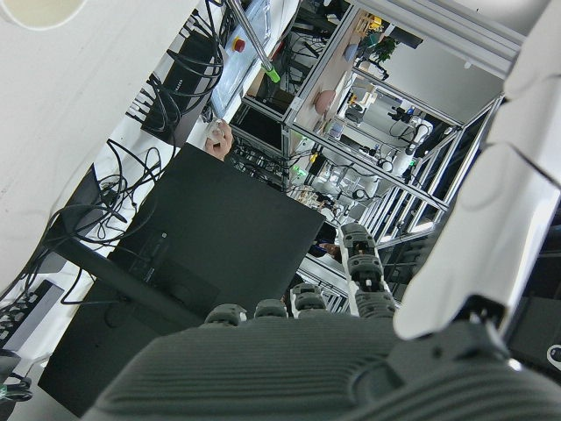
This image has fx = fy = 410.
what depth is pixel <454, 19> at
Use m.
0.602
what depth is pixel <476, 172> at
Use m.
0.085
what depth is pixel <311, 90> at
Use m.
2.414
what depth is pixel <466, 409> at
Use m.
0.068
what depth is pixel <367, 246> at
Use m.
0.205
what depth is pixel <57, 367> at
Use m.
0.746
